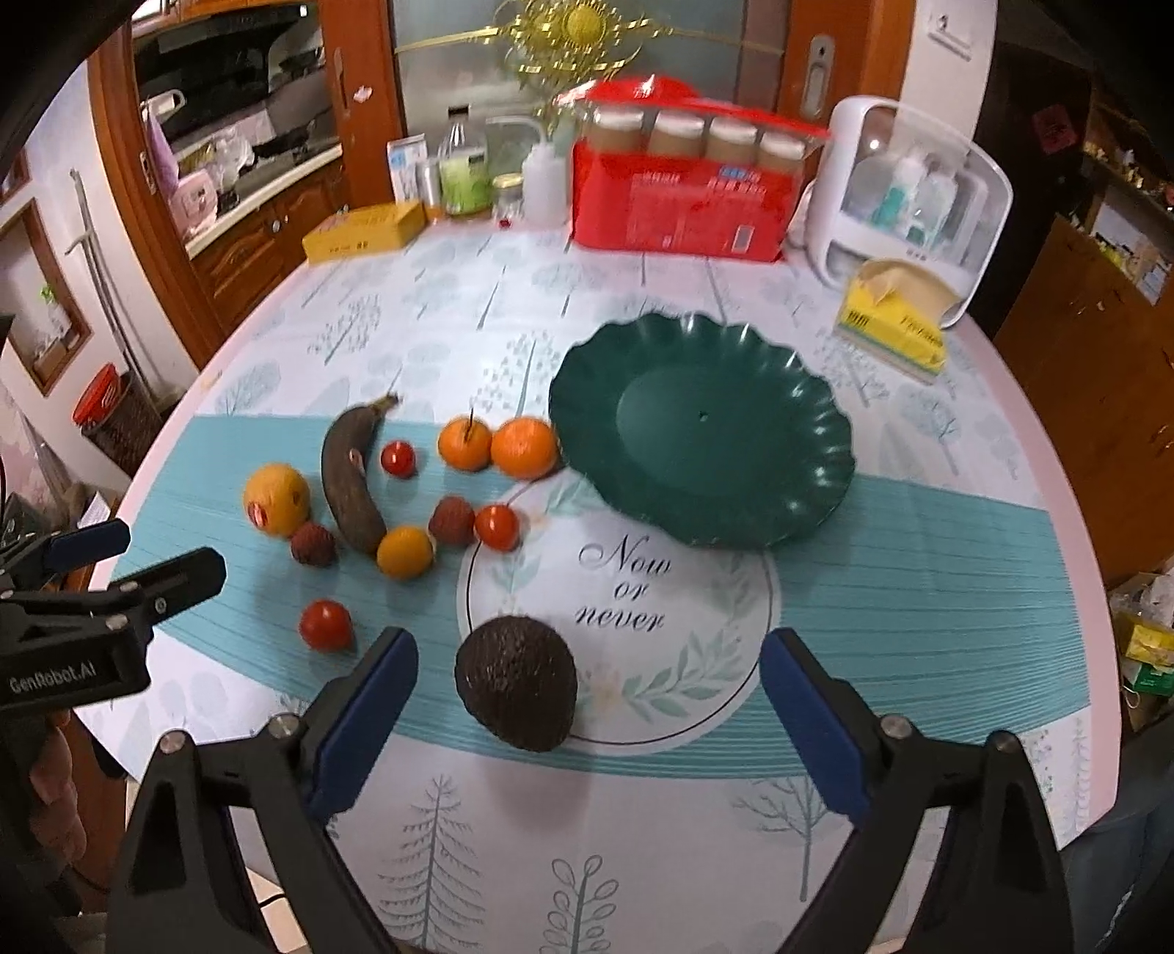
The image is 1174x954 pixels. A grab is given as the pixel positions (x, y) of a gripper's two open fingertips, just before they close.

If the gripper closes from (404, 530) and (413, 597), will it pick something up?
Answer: Yes

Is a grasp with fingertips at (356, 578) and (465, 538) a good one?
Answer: No

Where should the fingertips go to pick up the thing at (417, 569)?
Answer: [[407, 514], [418, 615]]

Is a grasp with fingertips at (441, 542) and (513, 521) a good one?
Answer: No

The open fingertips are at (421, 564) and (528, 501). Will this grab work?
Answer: No

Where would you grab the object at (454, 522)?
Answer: [[471, 566], [482, 500]]

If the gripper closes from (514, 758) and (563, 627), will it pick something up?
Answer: Yes

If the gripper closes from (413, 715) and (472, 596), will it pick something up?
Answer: No

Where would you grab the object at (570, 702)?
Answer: [[459, 730], [581, 635]]

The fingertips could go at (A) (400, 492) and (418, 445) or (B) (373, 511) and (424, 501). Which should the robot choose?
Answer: A

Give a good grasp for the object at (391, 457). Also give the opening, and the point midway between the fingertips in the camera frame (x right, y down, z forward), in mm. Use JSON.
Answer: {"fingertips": [[390, 498], [412, 439]], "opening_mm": 55, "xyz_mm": [-141, -28, 315]}

